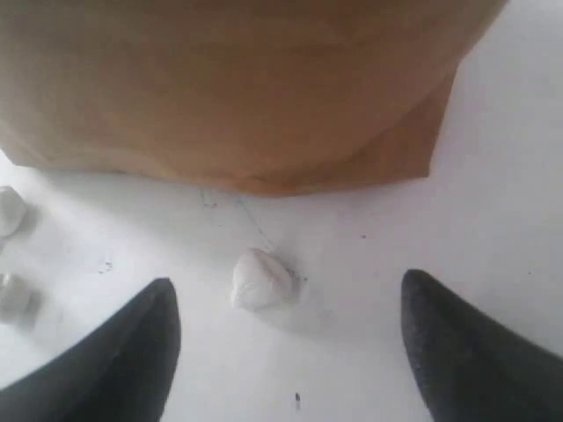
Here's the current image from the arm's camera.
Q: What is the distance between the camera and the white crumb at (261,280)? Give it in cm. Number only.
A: 16.8
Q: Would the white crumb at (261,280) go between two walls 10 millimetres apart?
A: No
